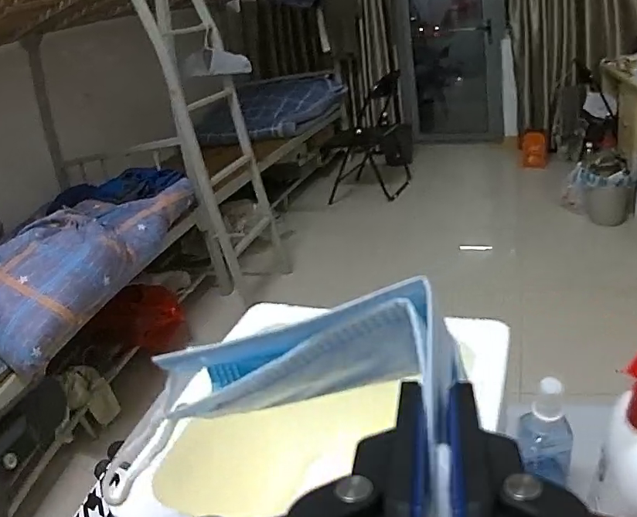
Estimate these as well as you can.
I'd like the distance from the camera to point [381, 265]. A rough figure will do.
It's about 2.18 m away.
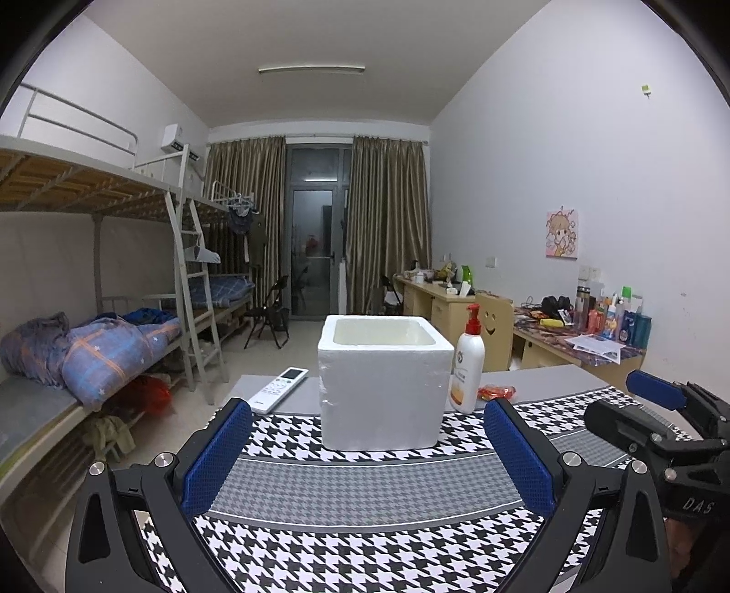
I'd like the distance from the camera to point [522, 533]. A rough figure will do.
It's about 0.20 m away.
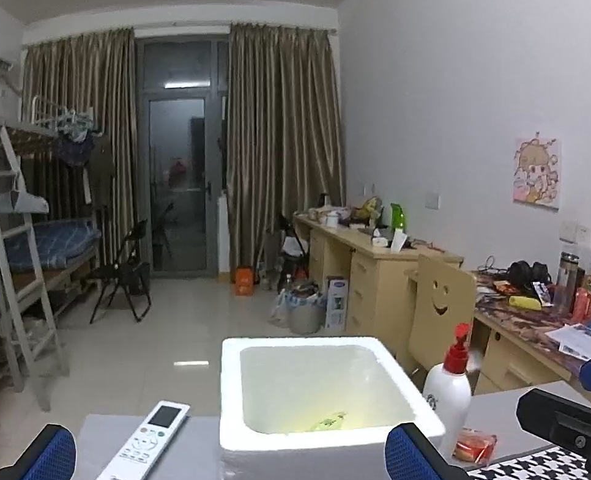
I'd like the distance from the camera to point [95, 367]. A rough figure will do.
It's about 1.89 m away.
